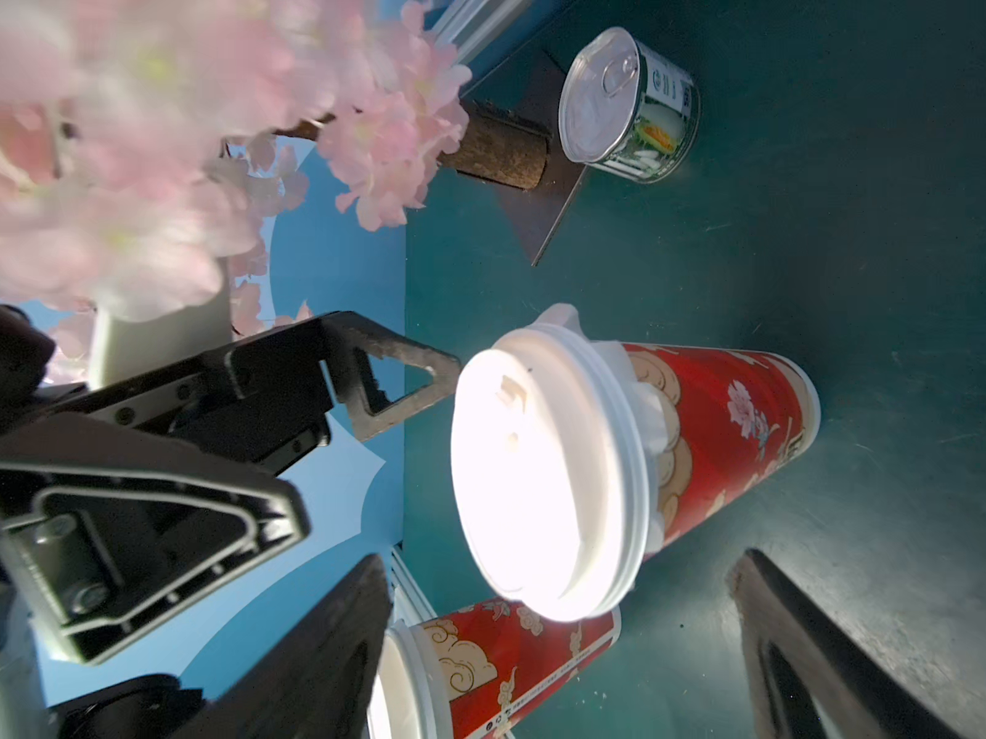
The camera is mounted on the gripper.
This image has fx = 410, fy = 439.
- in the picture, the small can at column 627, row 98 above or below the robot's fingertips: Above.
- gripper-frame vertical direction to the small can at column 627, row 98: Up.
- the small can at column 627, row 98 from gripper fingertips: 25.6cm.
